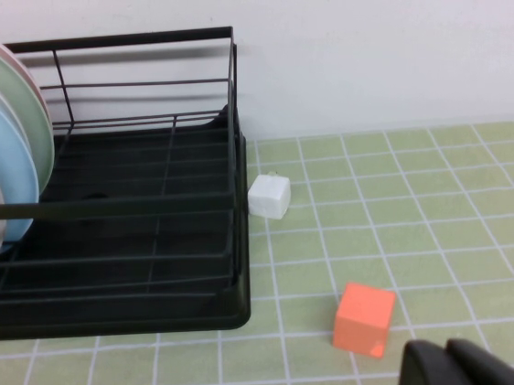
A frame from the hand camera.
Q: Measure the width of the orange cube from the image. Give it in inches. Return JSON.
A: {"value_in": 1.5}
